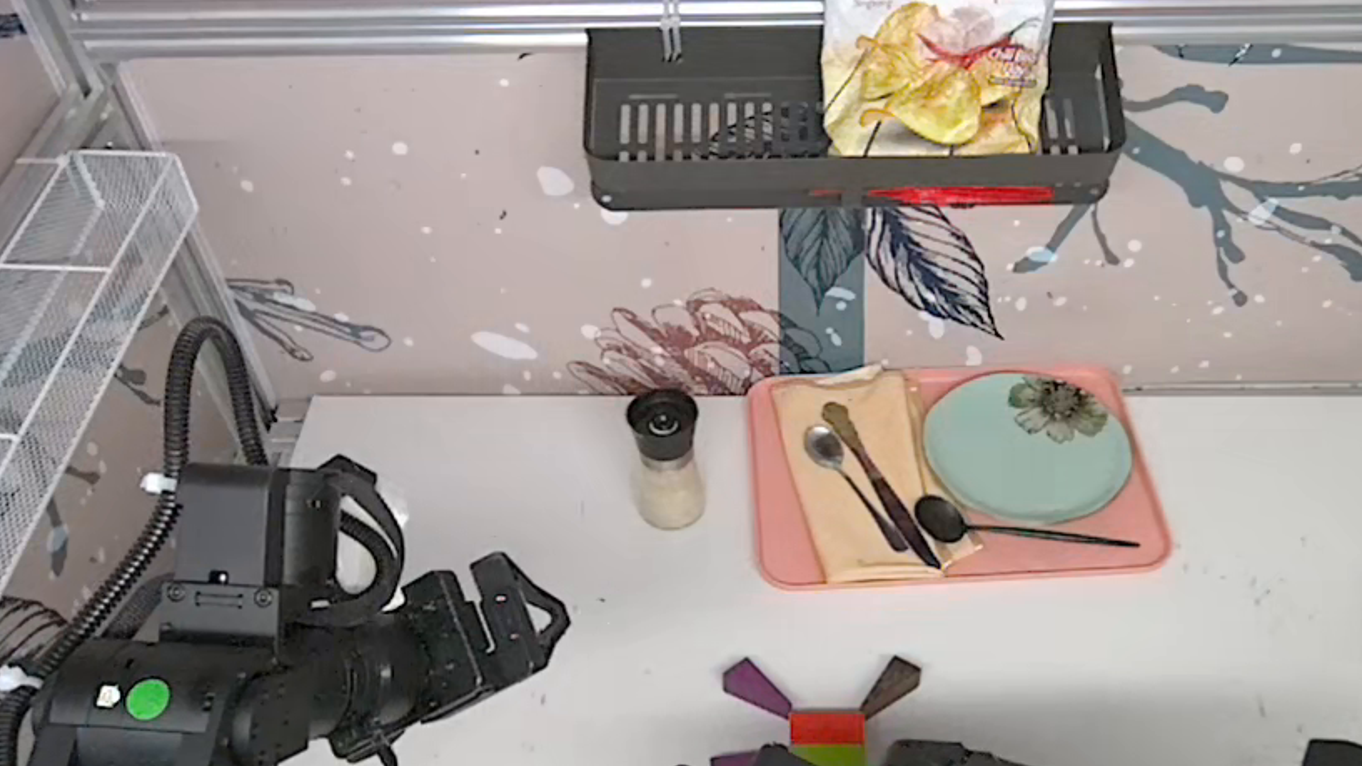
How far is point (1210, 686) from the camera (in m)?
1.016
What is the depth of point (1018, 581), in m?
1.076
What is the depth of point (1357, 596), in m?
1.080
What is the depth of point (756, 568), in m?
1.094
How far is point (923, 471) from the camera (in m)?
1.154
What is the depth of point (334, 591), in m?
0.543
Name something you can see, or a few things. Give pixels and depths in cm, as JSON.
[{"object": "brown triangle block", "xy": [900, 676], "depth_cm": 99.3}, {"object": "mint green flower plate", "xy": [992, 446], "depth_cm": 116.6}, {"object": "iridescent butter knife", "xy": [920, 544], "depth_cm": 110.3}, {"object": "black long spoon", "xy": [938, 516], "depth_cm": 110.8}, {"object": "glass salt grinder black cap", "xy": [671, 496], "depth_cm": 109.1}]
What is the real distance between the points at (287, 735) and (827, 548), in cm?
66.6
